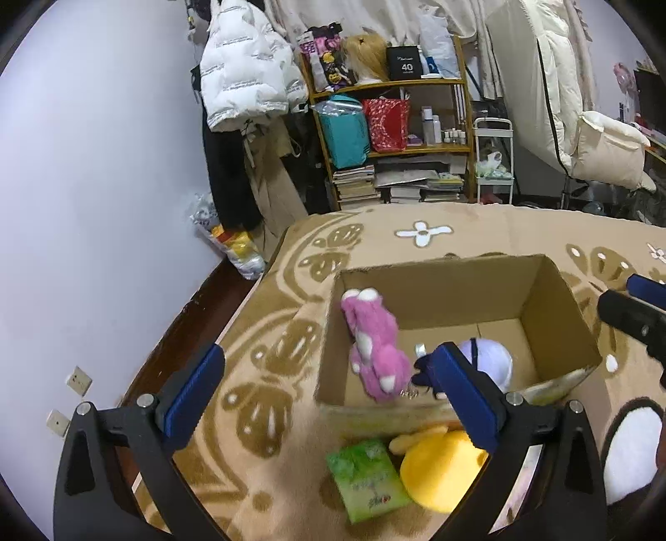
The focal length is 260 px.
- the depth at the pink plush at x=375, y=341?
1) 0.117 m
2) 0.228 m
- 2
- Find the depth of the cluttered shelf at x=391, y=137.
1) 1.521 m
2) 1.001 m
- 2
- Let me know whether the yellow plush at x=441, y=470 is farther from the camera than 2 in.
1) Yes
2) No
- 1
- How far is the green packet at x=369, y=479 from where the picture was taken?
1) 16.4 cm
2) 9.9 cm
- 1
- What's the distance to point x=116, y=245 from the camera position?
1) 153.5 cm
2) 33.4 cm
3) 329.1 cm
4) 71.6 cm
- 4
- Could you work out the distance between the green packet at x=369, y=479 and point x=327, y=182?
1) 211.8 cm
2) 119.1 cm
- 2
